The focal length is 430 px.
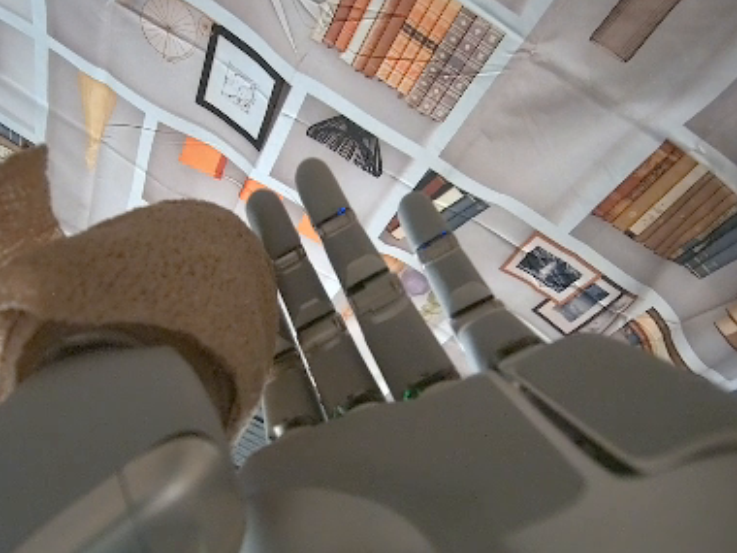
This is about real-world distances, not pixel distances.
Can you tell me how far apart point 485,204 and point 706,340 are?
0.378 metres

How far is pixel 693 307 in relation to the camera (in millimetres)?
719

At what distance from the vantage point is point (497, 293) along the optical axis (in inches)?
28.09

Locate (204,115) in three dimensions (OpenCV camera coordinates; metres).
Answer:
(-0.225, -0.202, 0.567)

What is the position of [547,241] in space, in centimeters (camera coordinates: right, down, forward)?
(24.3, -4.3, 65.8)

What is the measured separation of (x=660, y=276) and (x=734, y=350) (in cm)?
14.1

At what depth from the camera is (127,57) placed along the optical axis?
1.670ft

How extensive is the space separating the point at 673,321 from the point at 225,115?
71.6 cm

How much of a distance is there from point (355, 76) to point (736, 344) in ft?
2.074

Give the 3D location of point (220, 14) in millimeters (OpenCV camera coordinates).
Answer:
(-177, -284, 498)

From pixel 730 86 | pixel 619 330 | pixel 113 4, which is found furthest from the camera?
pixel 619 330

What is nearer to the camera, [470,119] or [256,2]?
[256,2]

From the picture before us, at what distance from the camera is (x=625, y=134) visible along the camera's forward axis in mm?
570

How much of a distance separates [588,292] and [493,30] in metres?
0.380

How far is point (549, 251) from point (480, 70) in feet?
0.862

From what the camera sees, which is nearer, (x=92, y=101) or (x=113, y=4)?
(x=113, y=4)

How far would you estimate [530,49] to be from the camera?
51.8 cm

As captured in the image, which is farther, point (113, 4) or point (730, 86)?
point (730, 86)

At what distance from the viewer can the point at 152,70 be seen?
0.522 meters

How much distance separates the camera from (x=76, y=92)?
54.5 cm

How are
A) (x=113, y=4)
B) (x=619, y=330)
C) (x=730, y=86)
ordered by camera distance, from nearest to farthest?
(x=113, y=4) < (x=730, y=86) < (x=619, y=330)

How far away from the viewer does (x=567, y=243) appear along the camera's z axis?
65.9 cm

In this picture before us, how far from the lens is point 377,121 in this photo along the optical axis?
22.25 inches
